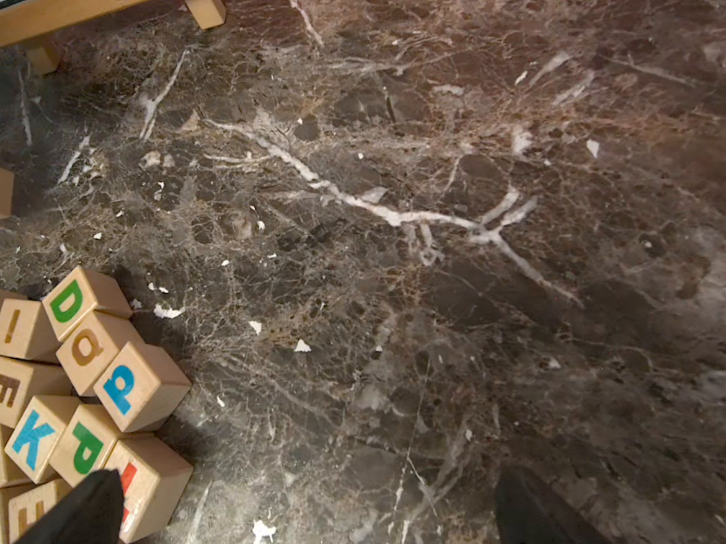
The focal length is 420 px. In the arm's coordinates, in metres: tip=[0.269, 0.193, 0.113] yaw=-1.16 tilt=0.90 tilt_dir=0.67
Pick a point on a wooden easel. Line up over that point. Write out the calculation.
Wooden easel: pixel (86, 0)
Going straight down, the gripper lands at: (375, 463)
Offset right in the image ≈ -0.162 m
Offset up in the image ≈ 0.255 m
Image right, in the arm's axes = (cos(yaw), sin(yaw)) = (cos(-1.16), sin(-1.16)) = (0.399, -0.917)
Image up, in the arm's axes = (-sin(yaw), cos(yaw)) = (0.917, 0.399)
Move = offset right · image right + offset up · image up = -0.162 · (0.399, -0.917) + 0.255 · (0.917, 0.399) = (0.169, 0.250) m
New position = tip + move = (0.269, 0.193) + (0.169, 0.250) = (0.438, 0.443) m
Length of the move = √(0.169² + 0.250²) = 0.302 m
Lined up before moving (within 0.02 m)? 0.302 ≥ 0.02, so no
